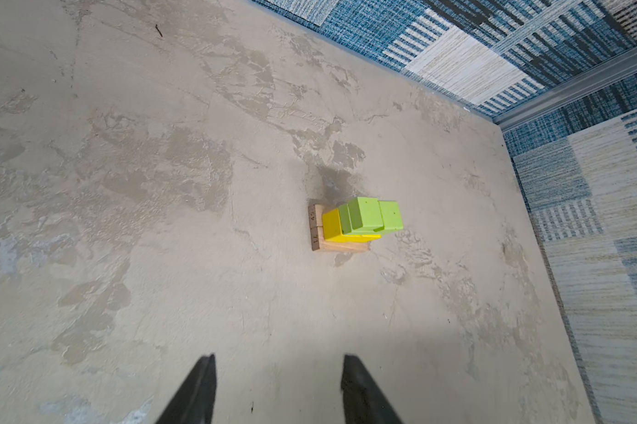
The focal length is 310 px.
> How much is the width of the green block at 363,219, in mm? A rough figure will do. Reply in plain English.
Best guess: 41 millimetres.
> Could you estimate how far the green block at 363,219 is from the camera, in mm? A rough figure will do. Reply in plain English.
Estimated at 310 millimetres.
